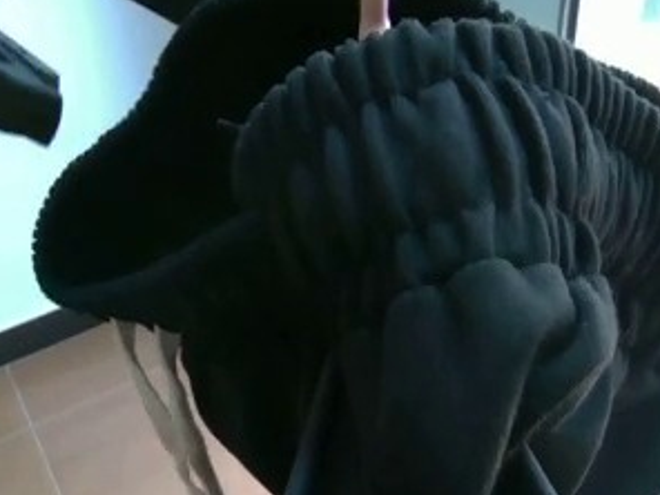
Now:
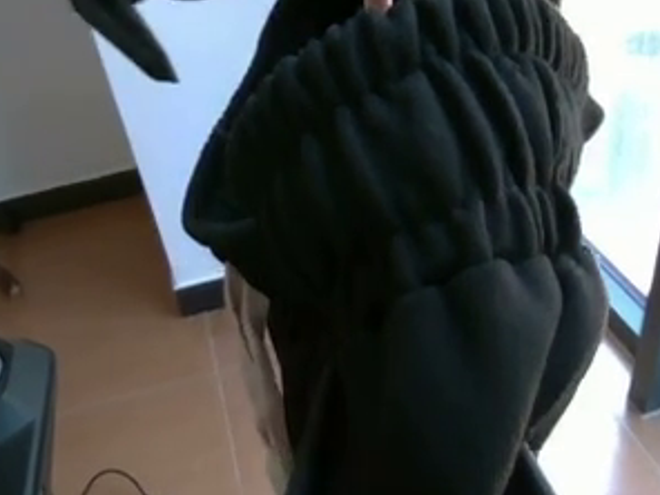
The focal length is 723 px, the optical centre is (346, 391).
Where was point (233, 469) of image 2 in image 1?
out of view
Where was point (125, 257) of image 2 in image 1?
out of view
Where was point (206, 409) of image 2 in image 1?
[25, 469]
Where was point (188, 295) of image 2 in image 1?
out of view
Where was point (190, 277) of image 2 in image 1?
out of view
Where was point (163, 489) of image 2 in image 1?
out of view
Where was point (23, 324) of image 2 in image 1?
out of view
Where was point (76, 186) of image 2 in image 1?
out of view
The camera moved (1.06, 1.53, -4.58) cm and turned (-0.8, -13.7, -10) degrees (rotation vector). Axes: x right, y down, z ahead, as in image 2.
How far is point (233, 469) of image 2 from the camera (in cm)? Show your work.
Match in image 1: out of view, so can't triangulate
Depth ~ 166.5 cm
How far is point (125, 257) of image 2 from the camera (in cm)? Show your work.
Match in image 1: out of view, so can't triangulate
Depth ~ 246.4 cm
